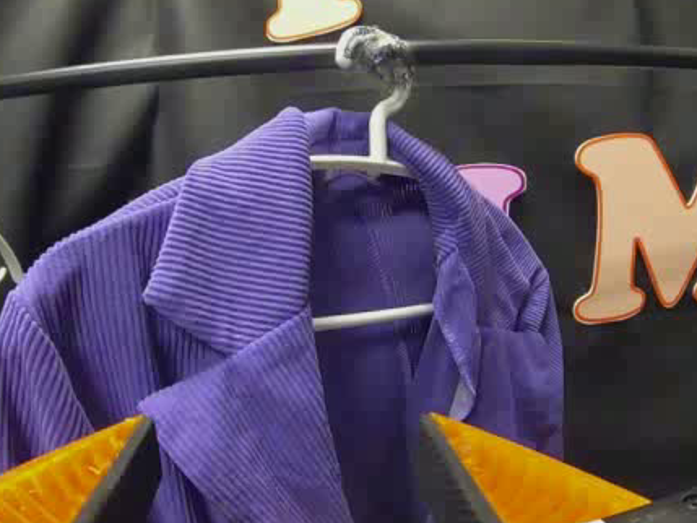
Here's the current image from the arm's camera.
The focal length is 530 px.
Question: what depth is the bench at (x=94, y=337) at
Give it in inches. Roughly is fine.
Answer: not in frame

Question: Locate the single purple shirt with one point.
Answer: (x=241, y=371)

